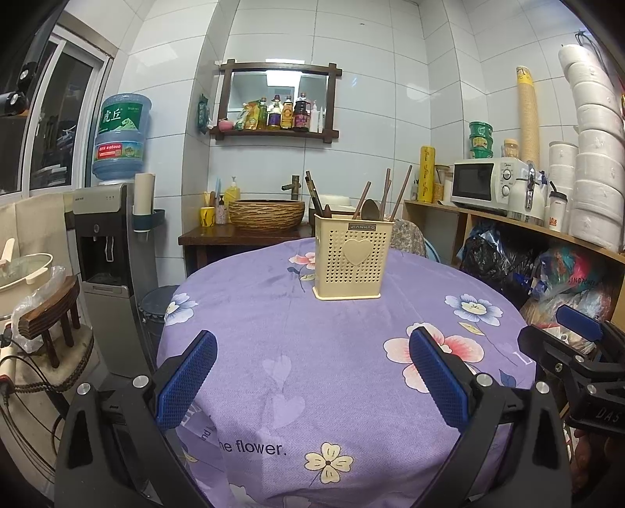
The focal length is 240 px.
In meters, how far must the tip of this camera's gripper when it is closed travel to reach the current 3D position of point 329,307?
0.300

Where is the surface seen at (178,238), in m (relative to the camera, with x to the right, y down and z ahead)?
(-0.604, -0.104, 0.950)

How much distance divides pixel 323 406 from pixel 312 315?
191 millimetres

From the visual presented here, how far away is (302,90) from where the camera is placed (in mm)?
1238

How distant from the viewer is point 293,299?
445 millimetres

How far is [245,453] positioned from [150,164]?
1199 mm

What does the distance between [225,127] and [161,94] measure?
0.456 meters

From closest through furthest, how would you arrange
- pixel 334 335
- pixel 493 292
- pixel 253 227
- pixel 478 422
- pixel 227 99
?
pixel 478 422 → pixel 334 335 → pixel 493 292 → pixel 253 227 → pixel 227 99

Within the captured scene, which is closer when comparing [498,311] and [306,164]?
[498,311]

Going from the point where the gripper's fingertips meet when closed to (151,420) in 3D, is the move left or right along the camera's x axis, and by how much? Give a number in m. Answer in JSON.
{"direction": "left", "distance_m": 0.045}

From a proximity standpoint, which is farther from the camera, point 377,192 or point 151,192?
point 377,192

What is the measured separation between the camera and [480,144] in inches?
36.73

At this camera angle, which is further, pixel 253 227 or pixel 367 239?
pixel 253 227

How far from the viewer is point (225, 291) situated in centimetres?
45.0

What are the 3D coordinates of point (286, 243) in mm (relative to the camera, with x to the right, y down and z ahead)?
(-87, -62, 787)

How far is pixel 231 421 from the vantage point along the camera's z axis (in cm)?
18.2

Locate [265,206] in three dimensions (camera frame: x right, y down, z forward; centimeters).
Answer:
(-20.8, -24.1, 100.1)

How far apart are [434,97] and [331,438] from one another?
194.0 centimetres

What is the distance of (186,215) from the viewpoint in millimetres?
1041

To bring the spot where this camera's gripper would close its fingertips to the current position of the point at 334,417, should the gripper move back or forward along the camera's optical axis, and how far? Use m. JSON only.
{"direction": "forward", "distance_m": 0.068}

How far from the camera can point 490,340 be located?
312 mm

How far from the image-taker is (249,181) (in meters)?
1.366

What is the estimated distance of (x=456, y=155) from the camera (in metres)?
1.183

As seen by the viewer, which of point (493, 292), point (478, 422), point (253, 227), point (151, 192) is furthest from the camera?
point (253, 227)

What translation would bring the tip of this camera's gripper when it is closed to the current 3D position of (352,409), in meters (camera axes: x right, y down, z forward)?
(0.040, 0.114, 0.078)

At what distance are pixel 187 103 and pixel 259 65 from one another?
2.021ft

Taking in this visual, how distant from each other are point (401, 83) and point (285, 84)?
0.825 metres
